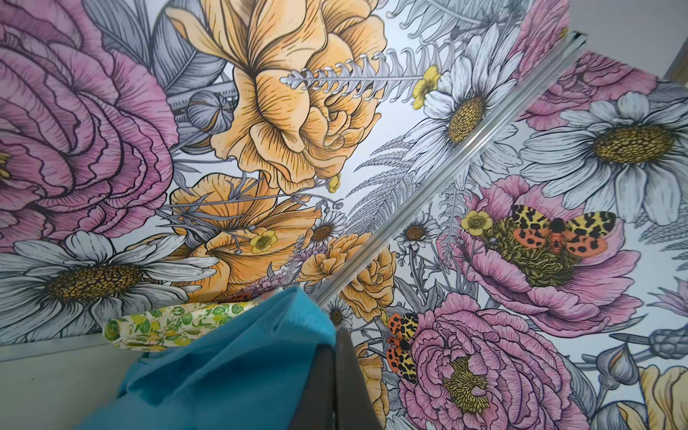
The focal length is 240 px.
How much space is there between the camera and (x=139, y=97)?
0.825ft

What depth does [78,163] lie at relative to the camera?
0.862 feet

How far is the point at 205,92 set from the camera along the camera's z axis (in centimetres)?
27.6

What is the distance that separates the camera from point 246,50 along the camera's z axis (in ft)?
0.884

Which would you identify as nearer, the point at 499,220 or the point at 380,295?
the point at 499,220

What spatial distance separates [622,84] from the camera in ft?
1.519

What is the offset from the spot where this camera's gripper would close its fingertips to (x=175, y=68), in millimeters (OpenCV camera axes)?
(-165, -185, 156)

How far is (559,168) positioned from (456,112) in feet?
0.774

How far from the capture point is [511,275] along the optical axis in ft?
1.701

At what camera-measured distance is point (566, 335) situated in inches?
17.71

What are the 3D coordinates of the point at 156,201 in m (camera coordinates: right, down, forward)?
(-0.247, -0.007, 0.333)

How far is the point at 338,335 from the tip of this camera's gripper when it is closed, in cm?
0.9

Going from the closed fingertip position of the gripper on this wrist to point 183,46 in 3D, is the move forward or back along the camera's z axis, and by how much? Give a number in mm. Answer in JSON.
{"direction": "forward", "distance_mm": 148}

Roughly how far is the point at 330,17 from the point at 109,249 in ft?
1.378

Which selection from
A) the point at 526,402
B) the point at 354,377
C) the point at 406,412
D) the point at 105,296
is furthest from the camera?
the point at 406,412

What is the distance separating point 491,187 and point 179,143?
2.053ft

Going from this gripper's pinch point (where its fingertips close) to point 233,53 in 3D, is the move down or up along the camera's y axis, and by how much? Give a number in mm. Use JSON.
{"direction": "up", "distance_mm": 208}

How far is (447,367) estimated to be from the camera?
22.19 inches

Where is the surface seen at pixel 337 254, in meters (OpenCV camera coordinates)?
(0.006, 0.125, 0.692)

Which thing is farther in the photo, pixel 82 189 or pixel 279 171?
pixel 279 171

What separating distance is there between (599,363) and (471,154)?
436 millimetres

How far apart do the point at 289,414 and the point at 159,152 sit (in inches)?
12.12

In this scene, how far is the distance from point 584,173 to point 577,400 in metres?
0.389

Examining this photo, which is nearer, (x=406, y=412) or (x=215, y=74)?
(x=215, y=74)

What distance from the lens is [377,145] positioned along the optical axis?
0.471 metres

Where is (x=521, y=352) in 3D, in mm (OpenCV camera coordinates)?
(375, 274, 486)

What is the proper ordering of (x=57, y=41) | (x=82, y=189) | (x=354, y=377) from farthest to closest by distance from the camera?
(x=82, y=189) → (x=57, y=41) → (x=354, y=377)
